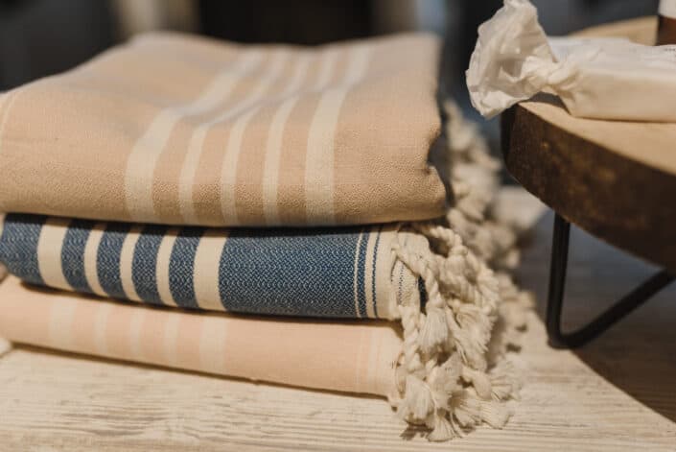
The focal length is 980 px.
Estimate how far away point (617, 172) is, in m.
0.442
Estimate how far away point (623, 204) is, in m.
0.440
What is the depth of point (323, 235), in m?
0.532
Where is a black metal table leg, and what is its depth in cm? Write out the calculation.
Location: (603, 317)
Edge pixels: (549, 280), (630, 312)
Apparent span = sqrt((630 - 549)^2 + (312 - 280)^2) = 87 px
True span: about 5.0 cm
Depth = focal length * true span / apparent span = 980 * 5.0 / 87 = 56.3 cm
